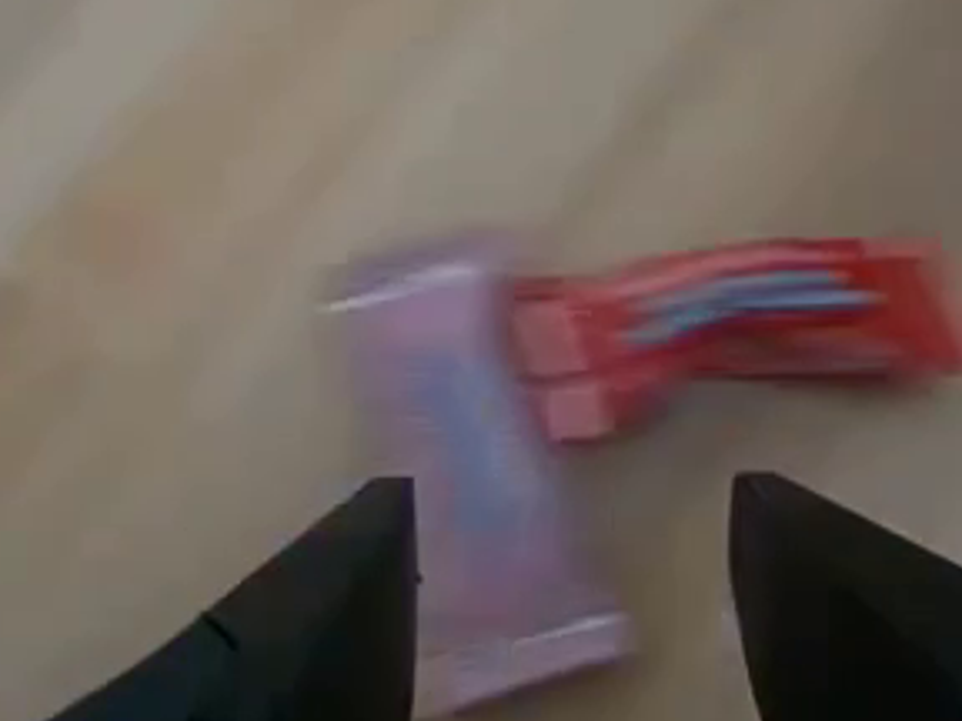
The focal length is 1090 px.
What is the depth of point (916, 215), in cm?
15.9
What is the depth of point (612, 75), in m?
0.17
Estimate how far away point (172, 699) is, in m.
0.06
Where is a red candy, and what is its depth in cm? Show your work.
Pixel: (793, 308)
Opposite edges: (520, 366), (948, 293)
Apparent size = sqrt((948 - 520)**2 + (366 - 293)**2) = 434 px
True size ~ 6.0 cm
Distance from the camera = focal length * true size / apparent size = 1090 * 6.0 / 434 = 15.1 cm
